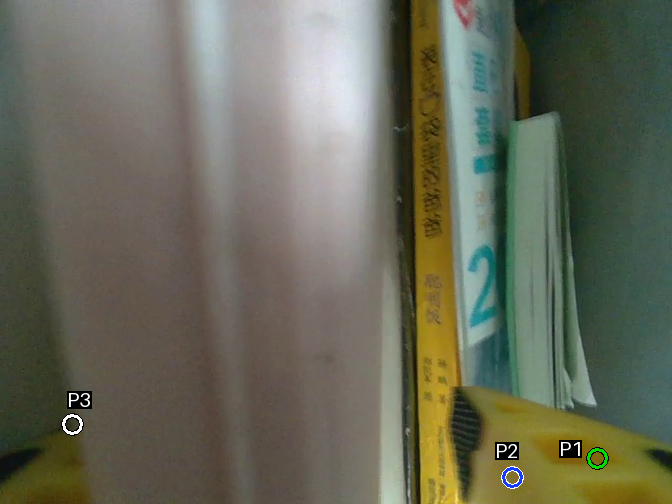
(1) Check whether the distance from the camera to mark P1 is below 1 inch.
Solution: no
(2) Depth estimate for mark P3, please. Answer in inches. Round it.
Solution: 3 inches
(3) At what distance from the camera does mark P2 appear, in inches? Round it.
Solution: 3 inches
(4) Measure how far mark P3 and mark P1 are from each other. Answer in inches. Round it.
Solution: 3 inches
